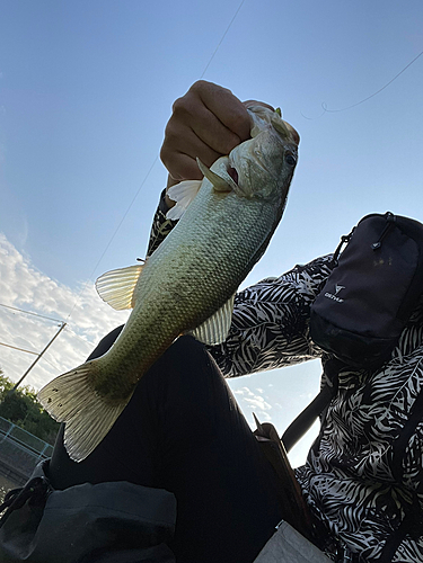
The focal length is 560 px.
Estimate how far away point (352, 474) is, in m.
0.52
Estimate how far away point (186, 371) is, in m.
0.50
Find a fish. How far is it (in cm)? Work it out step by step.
Position in the image: (181, 278)
Edge pixels: (65, 447), (289, 126)
Span in the image = sqrt((289 - 65)^2 + (447 - 126)^2) = 391 px
Real span: about 34.0 cm
Distance = focal length * real span / span in the image = 560 * 34.0 / 391 = 48.7 cm
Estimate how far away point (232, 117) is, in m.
0.53
